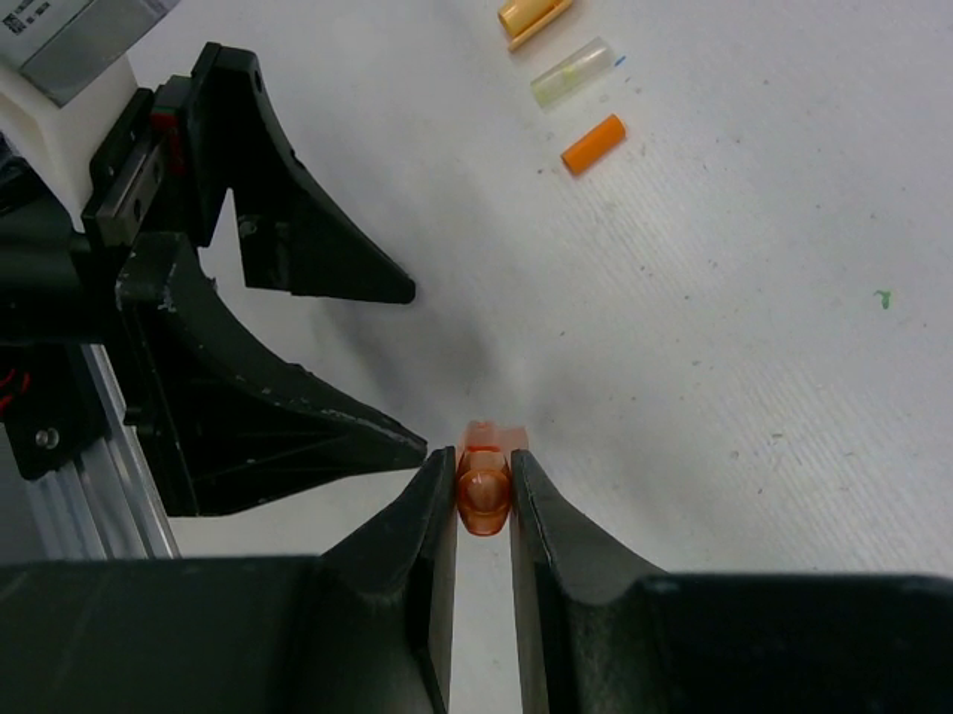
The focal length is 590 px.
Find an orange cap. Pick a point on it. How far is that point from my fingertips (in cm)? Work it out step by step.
Where the fingertips would meet: pixel (482, 436), depth ≈ 14.9 cm
Orange cap: pixel (606, 134), depth ≈ 27.1 cm
Ahead = object depth - fingertip depth = 27.1 - 14.9 = 12.2 cm
Right of the fingertips ≈ 5.6 cm
Down from the fingertips ≈ -12.6 cm
Total distance = sqrt(ahead^2 + right^2 + down^2) = sqrt(12.2^2 + 5.6^2 + (-12.6)^2) = 18.4 cm
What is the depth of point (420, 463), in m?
0.216
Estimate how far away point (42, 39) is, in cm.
11.7
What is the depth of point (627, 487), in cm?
26.0
